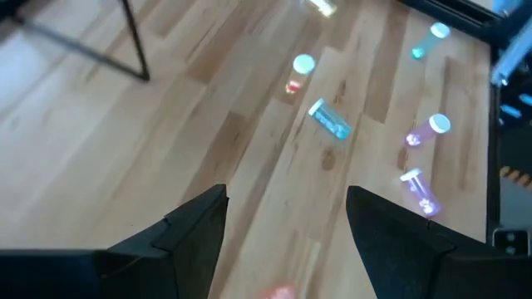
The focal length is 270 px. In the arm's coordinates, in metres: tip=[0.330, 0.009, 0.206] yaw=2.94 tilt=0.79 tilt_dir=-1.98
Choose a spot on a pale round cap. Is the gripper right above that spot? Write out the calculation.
Pale round cap: at (303, 61)
Going straight down, the gripper lands at: (237, 244)
Error right in the image ≈ 0.070 m
Error up in the image ≈ 0.223 m
Image right, in the arm's axes = (cos(yaw), sin(yaw)) = (cos(2.94), sin(2.94)) = (-0.980, 0.200)
Image up, in the arm's axes = (-sin(yaw), cos(yaw)) = (-0.200, -0.980)
Move = error right × image right + error up × image up = 0.070 × (-0.980, 0.200) + 0.223 × (-0.200, -0.980) = (-0.113, -0.205) m
Target = tip + move = (0.330, 0.009) + (-0.113, -0.205) = (0.217, -0.196) m
Distance to move = √((-0.113)² + (-0.205)²) = 0.234 m
Lined up (within 0.02 m)? 0.234 ≥ 0.02, so no
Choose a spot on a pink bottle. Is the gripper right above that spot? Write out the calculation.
Pink bottle: at (435, 127)
Going straight down, the gripper lands at: (237, 244)
Error right in the image ≈ 0.253 m
Error up in the image ≈ 0.150 m
Image right, in the arm's axes = (cos(yaw), sin(yaw)) = (cos(2.94), sin(2.94)) = (-0.980, 0.200)
Image up, in the arm's axes = (-sin(yaw), cos(yaw)) = (-0.200, -0.980)
Move = error right × image right + error up × image up = 0.253 × (-0.980, 0.200) + 0.150 × (-0.200, -0.980) = (-0.278, -0.096) m
Target = tip + move = (0.330, 0.009) + (-0.278, -0.096) = (0.052, -0.087) m
Distance to move = √((-0.278)² + (-0.096)²) = 0.294 m
Lined up (within 0.02 m)? 0.294 ≥ 0.02, so no
